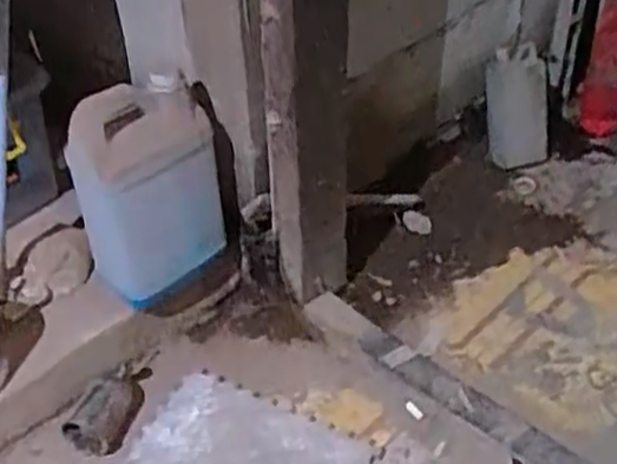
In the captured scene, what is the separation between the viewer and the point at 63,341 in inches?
46.35

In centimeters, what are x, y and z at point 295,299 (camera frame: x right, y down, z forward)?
(-1.9, 9.8, 125.4)

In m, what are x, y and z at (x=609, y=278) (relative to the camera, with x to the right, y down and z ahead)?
(0.473, 0.072, 1.342)

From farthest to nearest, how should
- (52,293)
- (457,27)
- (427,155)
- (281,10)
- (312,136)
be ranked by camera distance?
1. (427,155)
2. (457,27)
3. (52,293)
4. (312,136)
5. (281,10)

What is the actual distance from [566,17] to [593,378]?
70.3 centimetres

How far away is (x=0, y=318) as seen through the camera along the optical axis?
45.43 inches

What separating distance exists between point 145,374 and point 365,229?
0.429 m

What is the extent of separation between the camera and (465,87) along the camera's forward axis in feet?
4.899

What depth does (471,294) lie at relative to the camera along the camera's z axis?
131.0 centimetres

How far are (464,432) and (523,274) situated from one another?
1.062ft

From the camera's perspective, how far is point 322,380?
1224 mm

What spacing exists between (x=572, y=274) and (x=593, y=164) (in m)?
0.291

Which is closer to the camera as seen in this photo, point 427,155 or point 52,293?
point 52,293

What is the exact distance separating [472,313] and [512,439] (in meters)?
0.229

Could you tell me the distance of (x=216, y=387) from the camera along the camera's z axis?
120.3 cm

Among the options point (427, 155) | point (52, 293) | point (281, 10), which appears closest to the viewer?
point (281, 10)

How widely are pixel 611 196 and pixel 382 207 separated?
0.417 meters

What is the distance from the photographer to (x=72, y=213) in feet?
4.150

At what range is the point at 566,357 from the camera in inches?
48.45

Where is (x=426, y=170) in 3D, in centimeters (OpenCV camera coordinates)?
(21.6, -11.2, 156.0)

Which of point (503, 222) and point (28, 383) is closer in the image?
point (28, 383)

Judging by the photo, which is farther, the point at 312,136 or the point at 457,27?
the point at 457,27

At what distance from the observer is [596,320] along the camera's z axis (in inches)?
50.13
